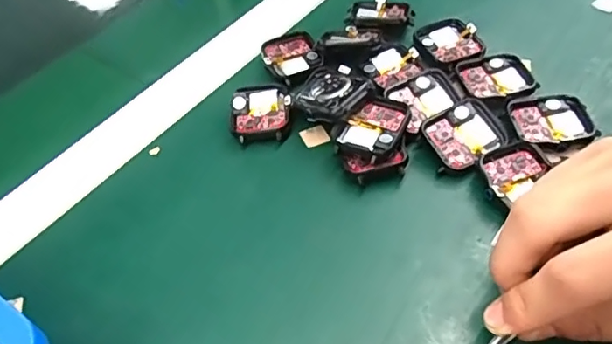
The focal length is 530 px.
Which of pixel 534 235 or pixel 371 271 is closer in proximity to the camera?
pixel 534 235

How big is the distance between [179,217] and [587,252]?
199 mm

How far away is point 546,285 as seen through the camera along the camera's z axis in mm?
193

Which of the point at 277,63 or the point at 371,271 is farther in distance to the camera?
the point at 277,63

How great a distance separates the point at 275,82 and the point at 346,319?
168 mm

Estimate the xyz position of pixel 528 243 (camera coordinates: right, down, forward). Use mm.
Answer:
(87, 28, 205)

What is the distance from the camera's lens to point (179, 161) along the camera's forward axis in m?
0.318

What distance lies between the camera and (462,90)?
0.320m

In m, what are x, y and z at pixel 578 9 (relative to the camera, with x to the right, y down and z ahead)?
(0.197, -0.118, 0.380)

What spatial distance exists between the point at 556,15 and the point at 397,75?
0.136 meters

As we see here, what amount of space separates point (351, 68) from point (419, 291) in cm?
15.3

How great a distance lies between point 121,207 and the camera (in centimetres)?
29.7

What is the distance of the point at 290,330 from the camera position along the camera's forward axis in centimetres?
24.5

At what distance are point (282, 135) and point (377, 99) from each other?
6.0cm

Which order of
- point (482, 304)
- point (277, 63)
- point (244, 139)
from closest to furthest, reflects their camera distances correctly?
point (482, 304), point (244, 139), point (277, 63)

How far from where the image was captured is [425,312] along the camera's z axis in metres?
0.244

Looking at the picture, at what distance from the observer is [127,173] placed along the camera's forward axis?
315 millimetres

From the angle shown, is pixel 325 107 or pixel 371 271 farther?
pixel 325 107

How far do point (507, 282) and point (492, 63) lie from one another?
0.169m

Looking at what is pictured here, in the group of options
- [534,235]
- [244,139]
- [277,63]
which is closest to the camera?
[534,235]

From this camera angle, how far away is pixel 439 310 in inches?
9.61

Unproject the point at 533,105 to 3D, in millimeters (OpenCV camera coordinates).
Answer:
(134, -39, 310)

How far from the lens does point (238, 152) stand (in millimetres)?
315
